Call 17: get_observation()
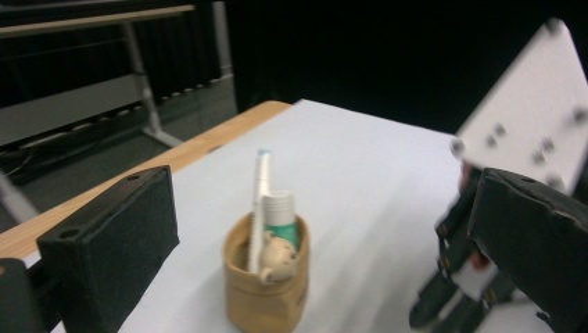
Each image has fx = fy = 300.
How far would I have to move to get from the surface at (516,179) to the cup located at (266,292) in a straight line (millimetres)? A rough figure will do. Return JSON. {"estimate_mm": 182}
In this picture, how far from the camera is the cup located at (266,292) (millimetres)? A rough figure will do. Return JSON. {"estimate_mm": 217}
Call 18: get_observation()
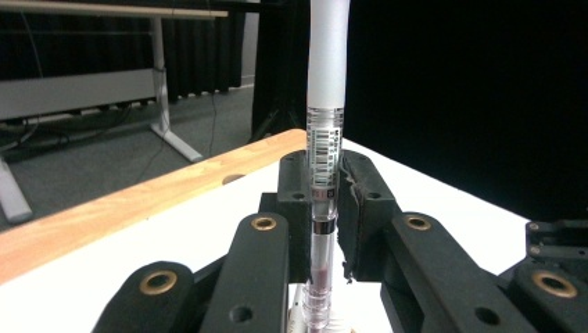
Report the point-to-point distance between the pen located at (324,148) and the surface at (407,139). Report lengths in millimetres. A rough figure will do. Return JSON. {"estimate_mm": 1148}
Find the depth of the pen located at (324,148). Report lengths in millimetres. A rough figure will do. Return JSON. {"estimate_mm": 91}
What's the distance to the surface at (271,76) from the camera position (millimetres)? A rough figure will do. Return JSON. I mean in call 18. {"estimate_mm": 1498}
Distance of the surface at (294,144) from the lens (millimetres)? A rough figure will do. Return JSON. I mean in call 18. {"estimate_mm": 599}
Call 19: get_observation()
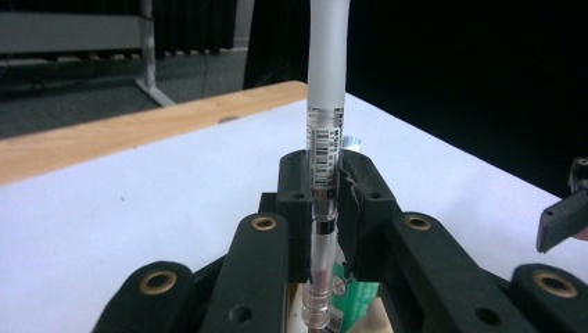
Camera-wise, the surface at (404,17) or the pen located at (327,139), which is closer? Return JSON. {"estimate": "pen located at (327,139)"}
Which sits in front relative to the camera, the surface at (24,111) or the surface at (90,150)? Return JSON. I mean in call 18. {"estimate": "surface at (24,111)"}
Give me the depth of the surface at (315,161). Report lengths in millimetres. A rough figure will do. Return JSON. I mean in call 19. {"estimate_mm": 94}
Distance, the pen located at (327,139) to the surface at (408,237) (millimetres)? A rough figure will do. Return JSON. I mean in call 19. {"estimate_mm": 38}
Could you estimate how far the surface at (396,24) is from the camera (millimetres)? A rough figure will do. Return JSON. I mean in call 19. {"estimate_mm": 1080}
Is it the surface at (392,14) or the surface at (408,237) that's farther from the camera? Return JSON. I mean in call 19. {"estimate": "surface at (392,14)"}
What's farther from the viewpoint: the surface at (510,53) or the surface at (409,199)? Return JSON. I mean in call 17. {"estimate": "surface at (510,53)"}
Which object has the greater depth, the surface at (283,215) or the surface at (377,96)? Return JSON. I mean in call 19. {"estimate": "surface at (377,96)"}
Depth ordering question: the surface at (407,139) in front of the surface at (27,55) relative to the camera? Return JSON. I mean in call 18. {"estimate": true}
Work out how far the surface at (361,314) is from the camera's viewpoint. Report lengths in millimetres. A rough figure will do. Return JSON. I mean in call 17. {"estimate_mm": 269}
